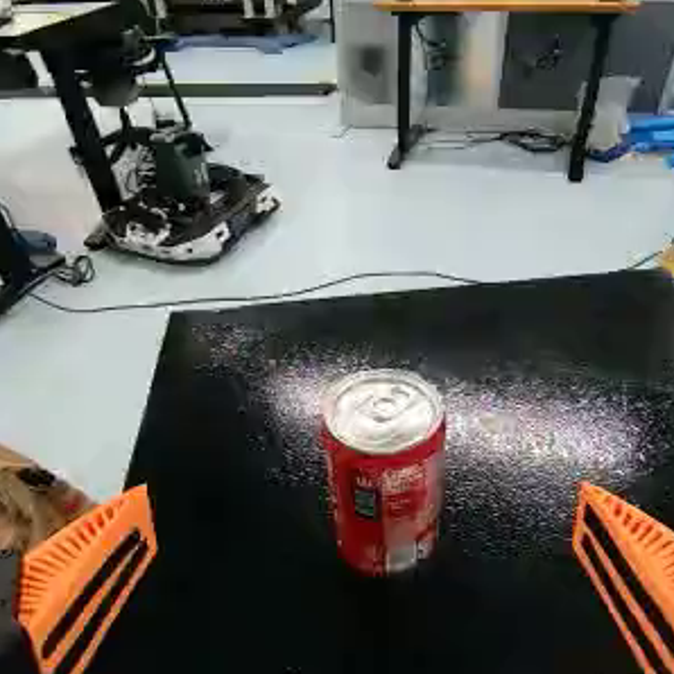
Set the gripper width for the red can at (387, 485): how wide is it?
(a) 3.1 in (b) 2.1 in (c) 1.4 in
b
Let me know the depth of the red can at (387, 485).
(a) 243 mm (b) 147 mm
a
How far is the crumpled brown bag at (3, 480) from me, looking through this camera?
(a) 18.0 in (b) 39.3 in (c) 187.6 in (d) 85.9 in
b
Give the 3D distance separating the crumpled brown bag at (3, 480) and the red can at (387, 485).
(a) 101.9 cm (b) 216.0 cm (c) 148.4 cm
a
